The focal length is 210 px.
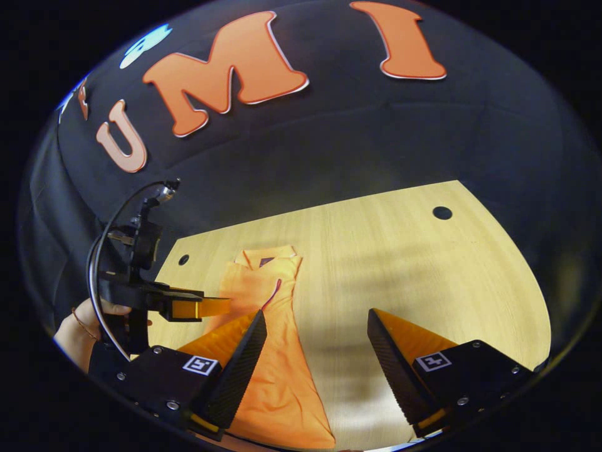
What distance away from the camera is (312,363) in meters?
0.266

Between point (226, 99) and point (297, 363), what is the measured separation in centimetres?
60.5

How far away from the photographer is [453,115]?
30.8 centimetres

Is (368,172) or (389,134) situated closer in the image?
(389,134)

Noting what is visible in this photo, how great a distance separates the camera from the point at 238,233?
65.0 centimetres

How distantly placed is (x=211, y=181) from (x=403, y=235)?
0.539 metres

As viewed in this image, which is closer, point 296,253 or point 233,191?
point 296,253

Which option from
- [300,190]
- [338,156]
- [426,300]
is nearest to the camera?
[426,300]

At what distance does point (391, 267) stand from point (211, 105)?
0.556 metres

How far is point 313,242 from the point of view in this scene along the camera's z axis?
1.661ft

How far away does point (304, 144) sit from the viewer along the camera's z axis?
0.440 metres

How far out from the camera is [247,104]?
1.153 ft

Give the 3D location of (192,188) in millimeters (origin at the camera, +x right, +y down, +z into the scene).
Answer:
(-339, -136, 557)

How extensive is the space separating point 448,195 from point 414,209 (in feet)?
0.409

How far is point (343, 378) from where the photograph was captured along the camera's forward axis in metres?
0.227

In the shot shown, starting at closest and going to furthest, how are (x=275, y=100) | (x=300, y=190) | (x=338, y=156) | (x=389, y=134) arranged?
(x=275, y=100) → (x=389, y=134) → (x=338, y=156) → (x=300, y=190)

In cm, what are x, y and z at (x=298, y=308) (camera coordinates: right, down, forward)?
(-0.6, 18.4, 36.8)

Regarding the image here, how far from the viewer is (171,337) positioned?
37.6 cm

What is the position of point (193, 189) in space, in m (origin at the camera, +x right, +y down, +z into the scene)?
(-0.340, -0.130, 0.564)

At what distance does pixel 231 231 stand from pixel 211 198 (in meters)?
0.151

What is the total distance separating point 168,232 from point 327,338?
776 millimetres

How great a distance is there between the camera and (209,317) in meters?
0.400

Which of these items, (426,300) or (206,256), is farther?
(206,256)
